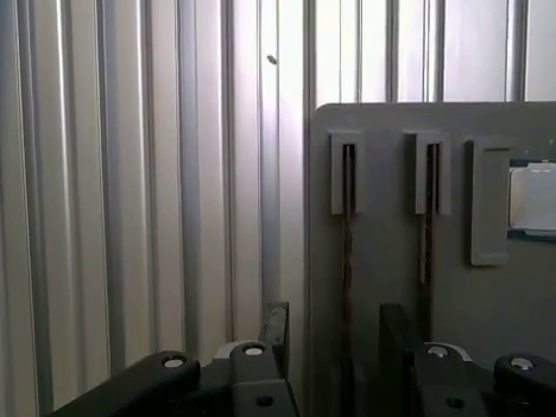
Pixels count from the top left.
> How far is point [62, 111] from me, looking through this camera?
approx. 23.6cm
> How far is point [152, 280] from me, looking through this camera?
approx. 24.4cm
> How far is the ram near [347, 257] from me, looking through this camera?
approx. 22.2cm
> How far is the chip near [549, 197] from me, looking through this camera?
approx. 20.5cm
> How far is point [88, 83] from me, looking through this camera?
approx. 23.3cm
> How far is point [276, 218] from me, looking through this camera?
approx. 23.4cm
